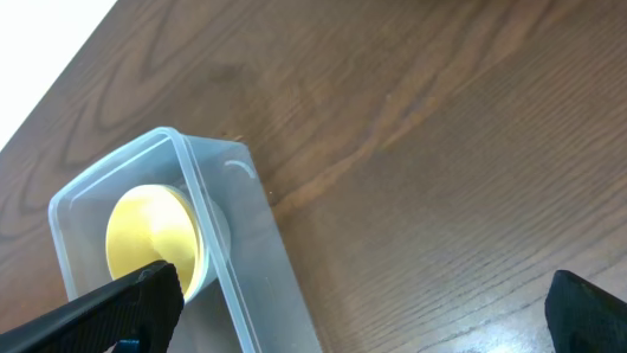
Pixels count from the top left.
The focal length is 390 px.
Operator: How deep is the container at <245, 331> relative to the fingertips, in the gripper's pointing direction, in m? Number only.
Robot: 0.123
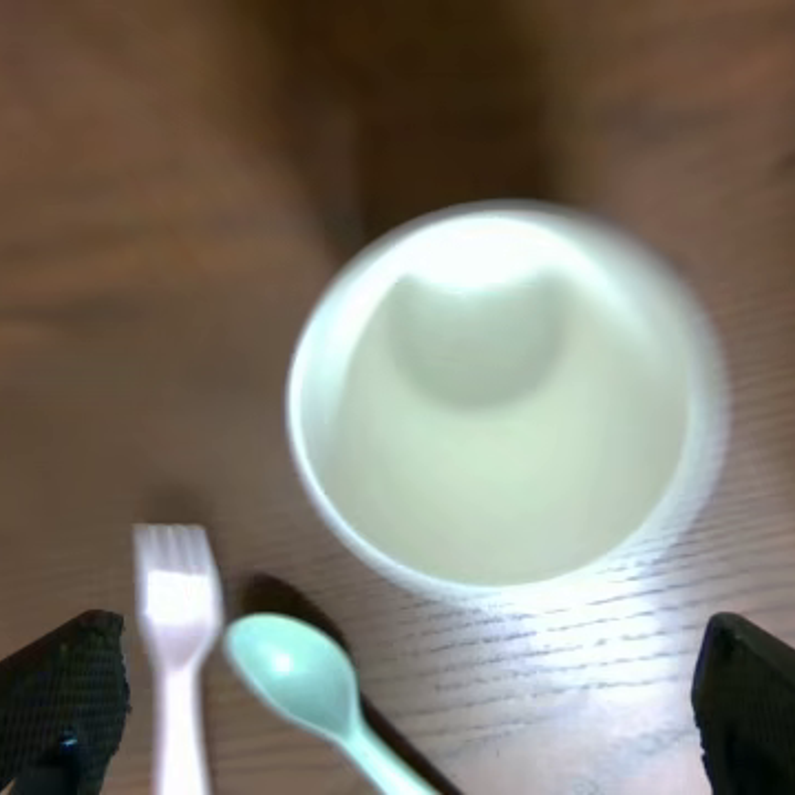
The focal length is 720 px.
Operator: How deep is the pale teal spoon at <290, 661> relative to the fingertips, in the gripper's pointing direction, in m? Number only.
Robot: 0.103
